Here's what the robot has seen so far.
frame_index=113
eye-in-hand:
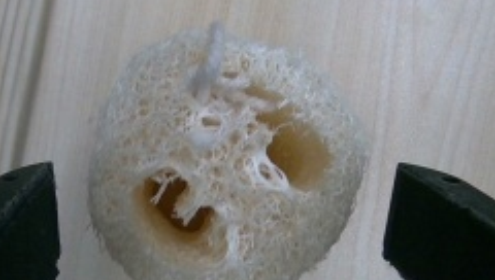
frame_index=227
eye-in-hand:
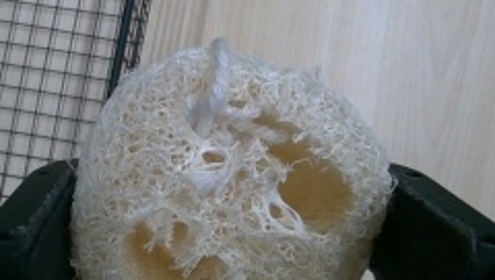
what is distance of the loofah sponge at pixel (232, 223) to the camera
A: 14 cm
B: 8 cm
B

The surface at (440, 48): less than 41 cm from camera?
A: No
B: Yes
B

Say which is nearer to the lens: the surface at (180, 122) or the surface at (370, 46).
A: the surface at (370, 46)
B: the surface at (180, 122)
B

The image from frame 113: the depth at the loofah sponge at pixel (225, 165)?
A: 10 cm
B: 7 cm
A

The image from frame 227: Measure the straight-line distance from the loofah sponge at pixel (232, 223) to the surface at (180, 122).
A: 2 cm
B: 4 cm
A

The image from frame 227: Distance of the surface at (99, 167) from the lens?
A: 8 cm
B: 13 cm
A

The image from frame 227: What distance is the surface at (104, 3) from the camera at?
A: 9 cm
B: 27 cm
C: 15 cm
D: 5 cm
B

